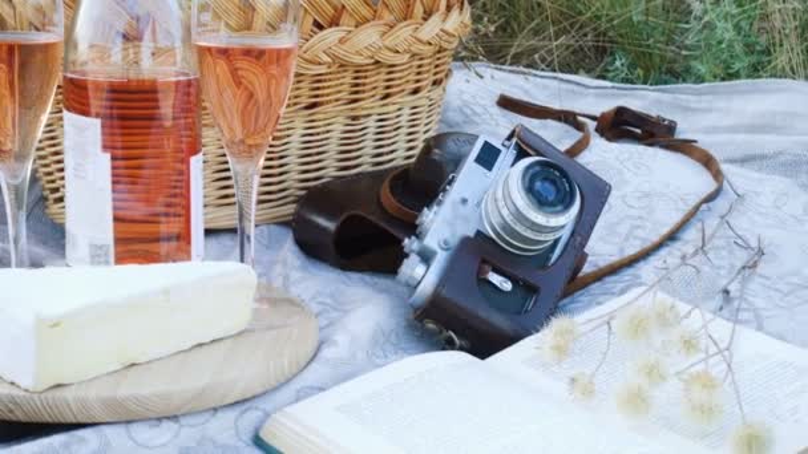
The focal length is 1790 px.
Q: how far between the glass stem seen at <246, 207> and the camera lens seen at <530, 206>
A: 158 mm
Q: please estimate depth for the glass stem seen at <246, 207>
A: 986 mm
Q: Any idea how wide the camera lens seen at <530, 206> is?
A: 45 mm
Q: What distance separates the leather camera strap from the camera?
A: 1477 mm
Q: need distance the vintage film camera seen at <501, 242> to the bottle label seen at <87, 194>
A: 233 mm
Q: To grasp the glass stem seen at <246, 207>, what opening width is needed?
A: 10 mm
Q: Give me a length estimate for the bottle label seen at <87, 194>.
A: 80 mm
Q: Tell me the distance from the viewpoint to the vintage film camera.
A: 1015 mm
